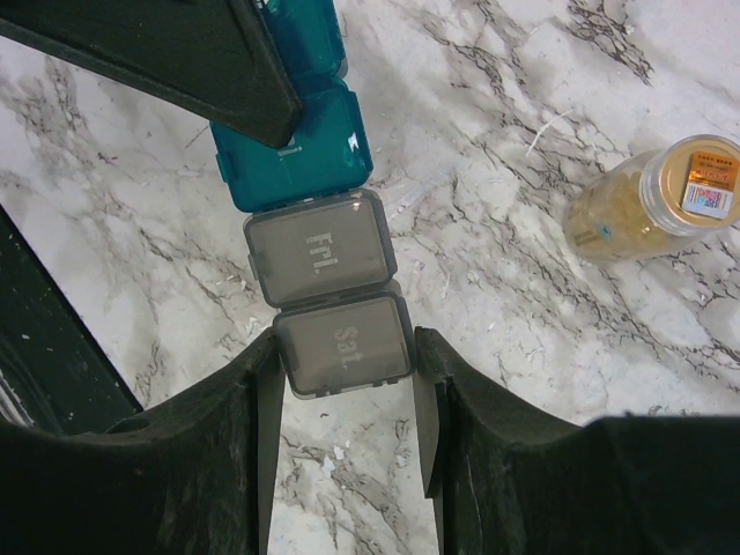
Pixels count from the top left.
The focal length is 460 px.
pixel column 553, row 308 distance from viewpoint (millimeters) ... 273
farther one between pixel column 68, row 44 and pixel column 519, row 254 ... pixel column 519, row 254
pixel column 698, row 230 distance from viewpoint (millimeters) ... 184
estimated 3D distance, pixel column 68, row 44 to pixel column 519, row 254 (millimeters) ... 238
pixel column 298, row 71 z-depth (millimeters) ... 114
